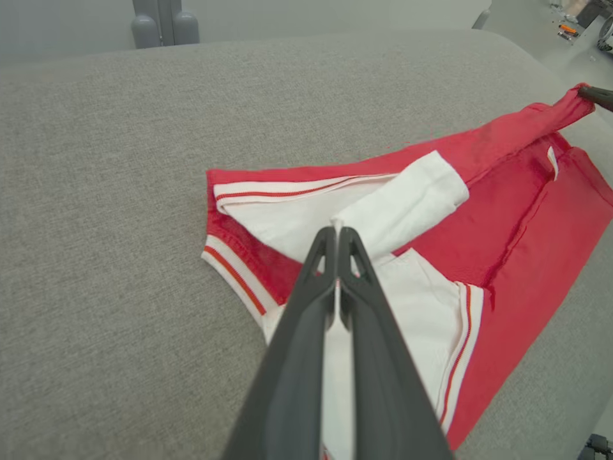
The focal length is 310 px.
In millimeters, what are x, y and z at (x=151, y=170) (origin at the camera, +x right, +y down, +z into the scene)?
(-107, -42, 220)

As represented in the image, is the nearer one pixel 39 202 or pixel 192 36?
pixel 39 202

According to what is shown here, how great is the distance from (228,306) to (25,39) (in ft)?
1.873

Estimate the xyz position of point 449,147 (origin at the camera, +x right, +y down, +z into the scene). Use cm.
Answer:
(12.9, -7.4, 26.7)

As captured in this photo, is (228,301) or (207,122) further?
(207,122)

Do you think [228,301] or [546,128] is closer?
[228,301]

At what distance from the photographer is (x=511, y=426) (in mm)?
203

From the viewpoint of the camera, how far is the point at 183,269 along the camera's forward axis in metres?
0.192

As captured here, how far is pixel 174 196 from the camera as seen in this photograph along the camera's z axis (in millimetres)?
214

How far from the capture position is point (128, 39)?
53.2 centimetres

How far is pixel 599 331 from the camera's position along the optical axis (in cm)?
26.2

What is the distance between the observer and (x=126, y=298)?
17.9 centimetres

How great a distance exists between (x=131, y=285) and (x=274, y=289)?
0.081m

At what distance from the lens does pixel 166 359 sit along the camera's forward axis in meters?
0.170

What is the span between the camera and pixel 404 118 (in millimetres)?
311

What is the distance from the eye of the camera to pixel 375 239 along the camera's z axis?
140mm

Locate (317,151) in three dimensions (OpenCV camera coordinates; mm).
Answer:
(9, -66, 260)

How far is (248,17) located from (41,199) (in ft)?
1.887

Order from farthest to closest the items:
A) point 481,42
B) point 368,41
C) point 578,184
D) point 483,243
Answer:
point 481,42 → point 368,41 → point 578,184 → point 483,243

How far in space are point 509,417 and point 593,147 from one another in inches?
16.29

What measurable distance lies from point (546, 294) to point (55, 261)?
34.9 cm

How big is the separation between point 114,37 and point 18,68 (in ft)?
1.128

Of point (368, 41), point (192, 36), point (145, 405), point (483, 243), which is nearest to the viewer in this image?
point (145, 405)
